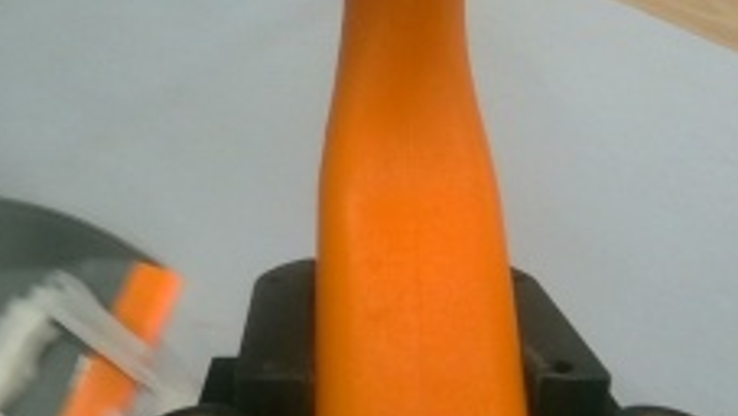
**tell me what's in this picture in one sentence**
a close-up of a smooth orange piece between black gripper parts, over a pale surface with a dark rounded thing holding some blurry white and orange items at the left.

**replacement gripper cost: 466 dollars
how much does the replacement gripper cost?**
466 dollars

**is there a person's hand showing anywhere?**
no, no hand in view

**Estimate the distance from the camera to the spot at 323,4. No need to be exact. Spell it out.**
thirty-eight centimetres

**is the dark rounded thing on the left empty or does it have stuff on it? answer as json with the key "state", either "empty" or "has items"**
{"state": "has items"}

